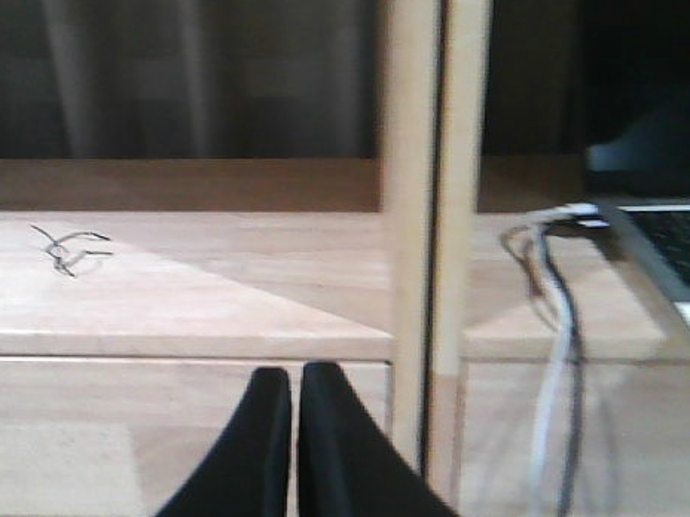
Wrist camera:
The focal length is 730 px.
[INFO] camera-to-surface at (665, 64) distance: 23.1in.
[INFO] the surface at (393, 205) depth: 17.1in.
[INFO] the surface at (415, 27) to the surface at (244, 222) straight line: 10.1in.
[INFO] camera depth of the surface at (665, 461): 19.0in.
